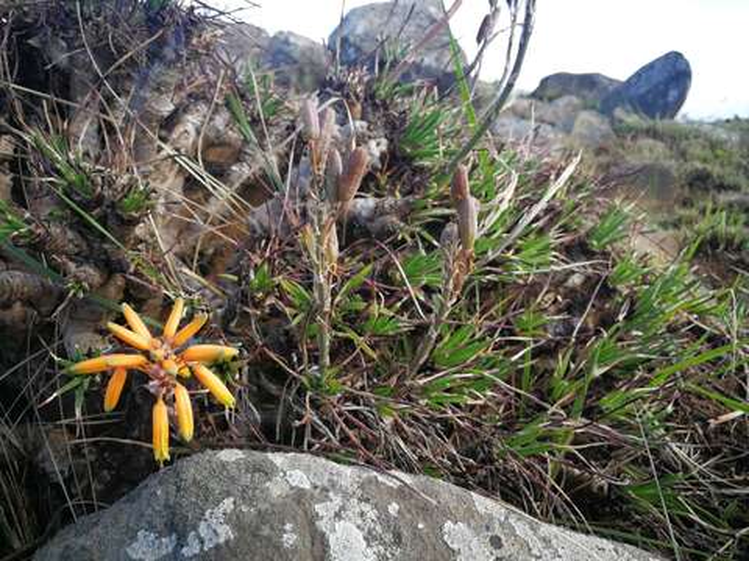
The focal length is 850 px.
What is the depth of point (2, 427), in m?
0.450
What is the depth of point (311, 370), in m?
0.454
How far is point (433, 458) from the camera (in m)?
0.451
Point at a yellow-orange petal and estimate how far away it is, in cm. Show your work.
Pixel: (106, 363)
Opposite edges: (67, 370), (147, 359)
Apparent size = √((147 − 67)² + (370 − 359)²) = 81 px
Real size ≈ 3.3 cm
Depth = focal length × real size ÷ apparent size = 850 × 3.3 ÷ 81 = 34.6 cm
